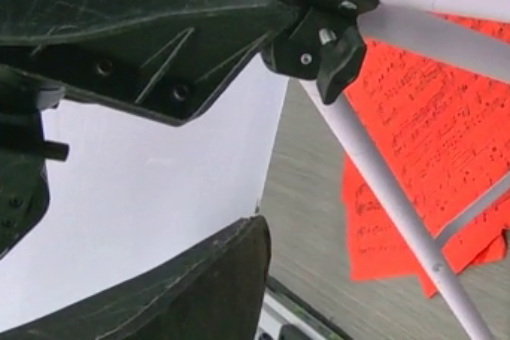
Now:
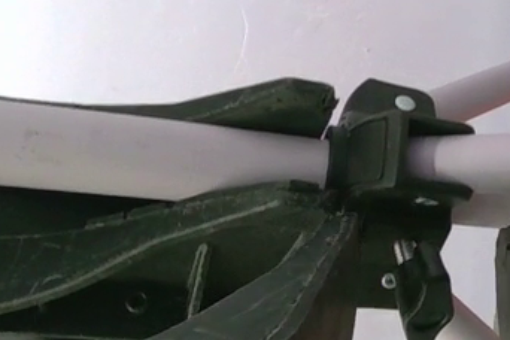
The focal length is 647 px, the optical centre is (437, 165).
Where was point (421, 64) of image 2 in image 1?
out of view
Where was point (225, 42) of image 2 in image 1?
out of view
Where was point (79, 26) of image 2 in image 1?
out of view
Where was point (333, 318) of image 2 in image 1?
on the gripper
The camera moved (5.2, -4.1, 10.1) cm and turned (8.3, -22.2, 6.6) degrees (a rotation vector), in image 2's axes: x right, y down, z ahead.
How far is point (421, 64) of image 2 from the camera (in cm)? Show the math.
Match in image 1: out of view, so can't triangulate
Estimated depth ≈ 75.4 cm
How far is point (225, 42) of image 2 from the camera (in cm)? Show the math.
Match in image 1: out of view, so can't triangulate
Estimated depth ≈ 68.6 cm
